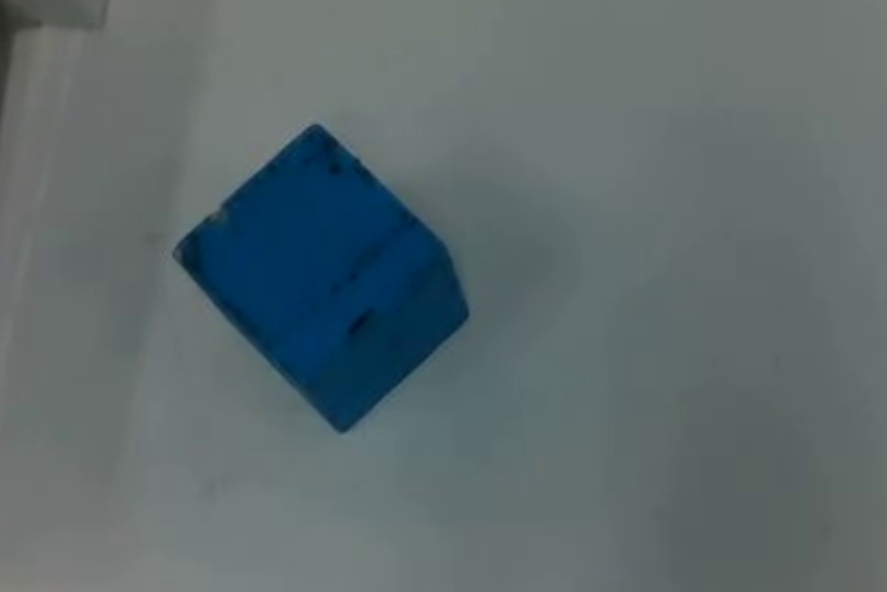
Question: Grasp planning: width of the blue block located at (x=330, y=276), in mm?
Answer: Around 64 mm

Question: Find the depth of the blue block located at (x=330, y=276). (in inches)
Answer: Around 12.7 in

